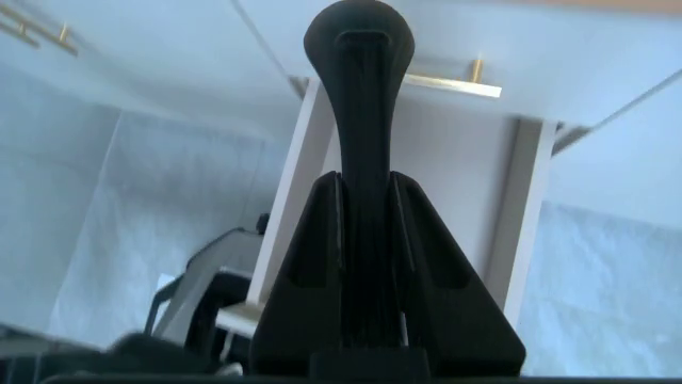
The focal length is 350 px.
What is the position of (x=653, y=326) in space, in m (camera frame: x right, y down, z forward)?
(0.733, 0.316, 0.800)

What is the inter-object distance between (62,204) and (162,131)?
1.235ft

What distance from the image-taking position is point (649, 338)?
0.801 meters

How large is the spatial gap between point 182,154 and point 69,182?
357 millimetres

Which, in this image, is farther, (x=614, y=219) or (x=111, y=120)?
(x=111, y=120)

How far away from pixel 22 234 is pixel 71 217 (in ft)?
0.442

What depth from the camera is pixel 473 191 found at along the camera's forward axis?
589 mm

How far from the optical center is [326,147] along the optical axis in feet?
2.059

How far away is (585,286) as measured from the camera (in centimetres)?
83.9

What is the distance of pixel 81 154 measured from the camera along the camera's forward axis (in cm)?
108.7

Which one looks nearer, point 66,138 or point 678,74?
point 678,74

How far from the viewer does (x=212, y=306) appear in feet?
2.637

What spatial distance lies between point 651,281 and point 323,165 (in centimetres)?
82.3

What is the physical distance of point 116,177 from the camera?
3.797 ft

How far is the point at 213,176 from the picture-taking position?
108.6 centimetres

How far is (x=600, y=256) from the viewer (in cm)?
83.5

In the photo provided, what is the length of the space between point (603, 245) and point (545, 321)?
0.232 m

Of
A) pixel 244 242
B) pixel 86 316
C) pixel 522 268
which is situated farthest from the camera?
pixel 86 316

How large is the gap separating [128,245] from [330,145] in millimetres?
880

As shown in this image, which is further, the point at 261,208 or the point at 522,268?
the point at 261,208

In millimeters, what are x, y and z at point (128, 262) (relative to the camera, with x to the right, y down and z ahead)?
(-686, 235, 1125)

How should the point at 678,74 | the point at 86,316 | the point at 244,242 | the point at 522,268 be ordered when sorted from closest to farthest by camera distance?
1. the point at 678,74
2. the point at 522,268
3. the point at 244,242
4. the point at 86,316

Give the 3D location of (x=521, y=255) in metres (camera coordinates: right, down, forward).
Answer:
(0.240, 0.085, 0.453)
